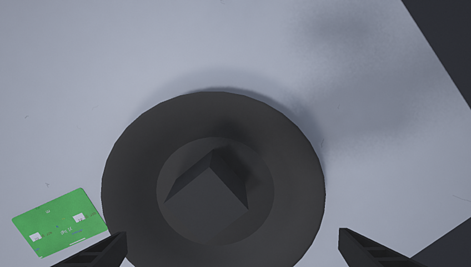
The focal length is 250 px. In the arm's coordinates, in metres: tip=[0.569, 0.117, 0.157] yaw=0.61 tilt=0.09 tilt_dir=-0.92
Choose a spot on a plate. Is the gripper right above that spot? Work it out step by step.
Plate: at (247, 150)
Where the gripper would land: (231, 150)
Error right in the image: about 0.016 m
Error up in the image: about 0.000 m
Image right, in the arm's axes = (cos(yaw), sin(yaw)) = (cos(0.61), sin(0.61)) = (0.820, 0.573)
Image up, in the arm's axes = (-sin(yaw), cos(yaw)) = (-0.573, 0.820)
Move = error right * image right + error up * image up = 0.016 * (0.820, 0.573) + 0.000 * (-0.573, 0.820) = (0.013, 0.009) m
Goal = tip + move = (0.569, 0.117) + (0.013, 0.009) = (0.582, 0.126) m
Length of the move = sqrt(0.013^2 + 0.009^2) = 0.016 m
Lined up (within 0.02 m)? 0.016 < 0.02, so yes
